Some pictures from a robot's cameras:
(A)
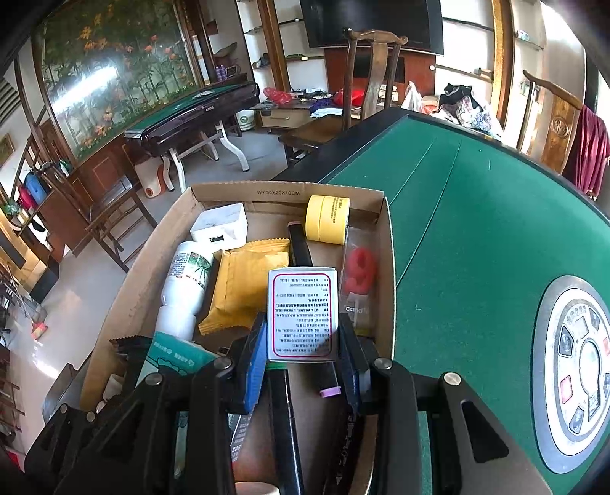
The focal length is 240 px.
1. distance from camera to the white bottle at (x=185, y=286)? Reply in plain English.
The white bottle at (x=185, y=286) sits about 15.4 cm away.
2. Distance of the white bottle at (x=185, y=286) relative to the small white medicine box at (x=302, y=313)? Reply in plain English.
Straight line: 9.6 cm.
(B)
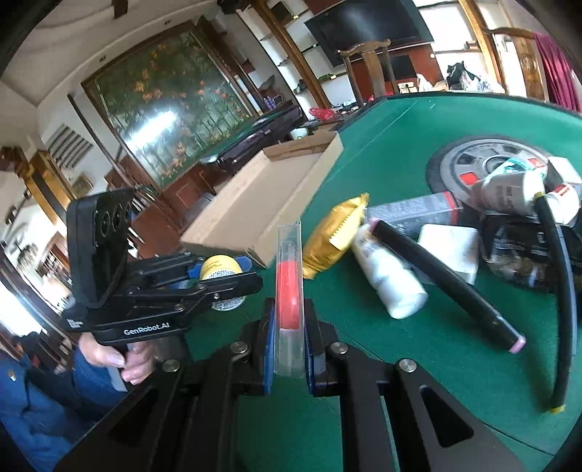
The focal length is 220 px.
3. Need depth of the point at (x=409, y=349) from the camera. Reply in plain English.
The camera is 12.5 cm from the point at (x=409, y=349).
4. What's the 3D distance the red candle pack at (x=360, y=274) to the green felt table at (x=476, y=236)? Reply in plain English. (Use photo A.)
It's about 14.7 cm.
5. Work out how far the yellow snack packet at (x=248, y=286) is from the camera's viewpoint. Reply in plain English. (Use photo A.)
It's about 15.1 cm away.
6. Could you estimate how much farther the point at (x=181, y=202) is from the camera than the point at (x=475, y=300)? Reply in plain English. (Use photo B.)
It's 258.2 cm farther away.
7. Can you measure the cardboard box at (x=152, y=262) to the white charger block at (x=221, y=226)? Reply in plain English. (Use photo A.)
They're about 8.0 cm apart.
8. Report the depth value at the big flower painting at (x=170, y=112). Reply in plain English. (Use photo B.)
Its depth is about 236.2 cm.
